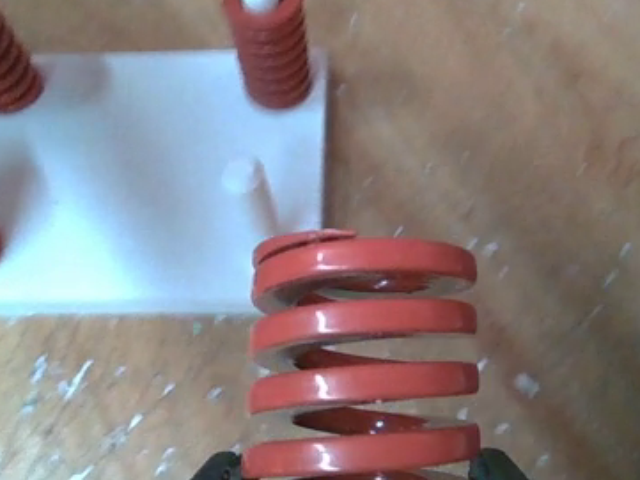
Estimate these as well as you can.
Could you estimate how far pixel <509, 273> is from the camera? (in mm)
270 millimeters

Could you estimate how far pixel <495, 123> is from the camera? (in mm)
301 millimeters

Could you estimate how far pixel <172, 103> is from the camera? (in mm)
302 millimeters

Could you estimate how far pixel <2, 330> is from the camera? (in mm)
277 millimeters

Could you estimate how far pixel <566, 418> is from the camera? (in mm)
243 millimeters

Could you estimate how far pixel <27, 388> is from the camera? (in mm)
266 millimeters

